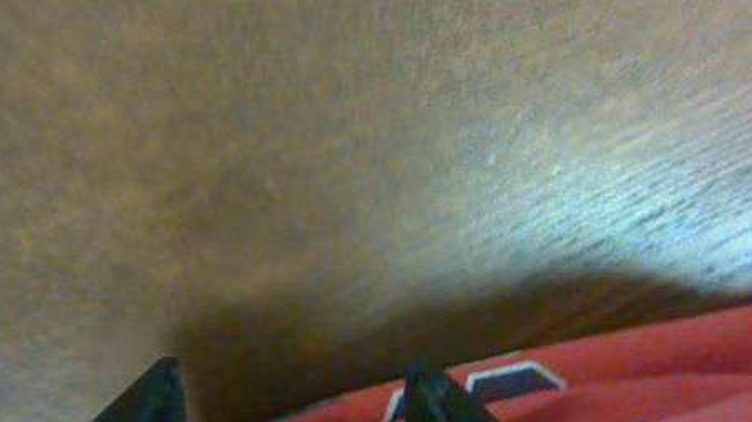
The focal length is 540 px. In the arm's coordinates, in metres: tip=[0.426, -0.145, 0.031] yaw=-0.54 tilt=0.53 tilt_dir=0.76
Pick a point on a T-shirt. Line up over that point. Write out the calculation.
T-shirt: pixel (674, 406)
Spot straight below the gripper: (269, 336)
Gap right in the picture ≈ 0.095 m
Gap up in the picture ≈ -0.014 m
Picture right, in the arm's axes = (cos(yaw), sin(yaw)) = (cos(-0.54), sin(-0.54)) = (0.858, -0.514)
Picture up, in the arm's axes = (-sin(yaw), cos(yaw)) = (0.514, 0.858)
Move = gap right × picture right + gap up × picture up = 0.095 × (0.858, -0.514) + (-0.014) × (0.514, 0.858) = (0.074, -0.061) m
Goal = tip + move = (0.426, -0.145) + (0.074, -0.061) = (0.500, -0.206) m
Distance to move = √(0.074² + (-0.061)²) = 0.096 m
Already lined up (within 0.02 m)? 0.096 ≥ 0.02, so no
